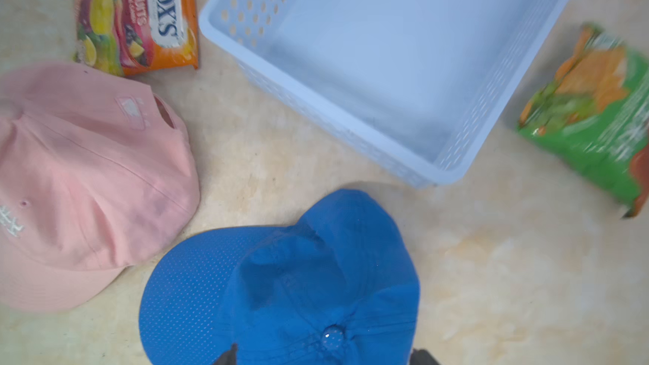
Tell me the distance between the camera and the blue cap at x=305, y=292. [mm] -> about 170 mm
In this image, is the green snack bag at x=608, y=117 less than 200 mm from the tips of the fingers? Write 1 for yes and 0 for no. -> 0
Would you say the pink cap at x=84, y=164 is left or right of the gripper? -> left
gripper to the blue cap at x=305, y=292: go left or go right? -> left
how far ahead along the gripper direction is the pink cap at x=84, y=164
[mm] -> about 131 mm
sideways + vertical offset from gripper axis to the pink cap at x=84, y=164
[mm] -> left by 196 mm; up by 31 mm
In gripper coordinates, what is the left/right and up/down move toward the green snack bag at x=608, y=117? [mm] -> right by 236 mm; up by 61 mm
